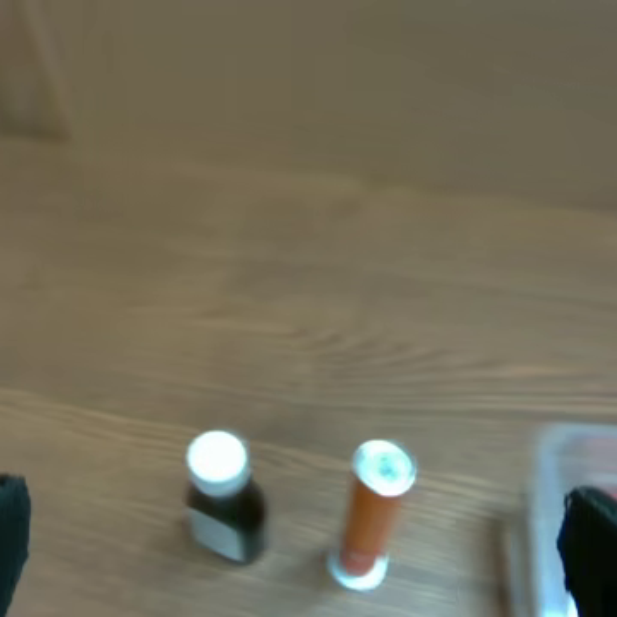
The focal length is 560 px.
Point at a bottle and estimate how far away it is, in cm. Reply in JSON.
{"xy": [225, 499], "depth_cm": 30.4}
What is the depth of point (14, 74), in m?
0.67
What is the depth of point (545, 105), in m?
0.56
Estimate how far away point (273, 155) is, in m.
0.67
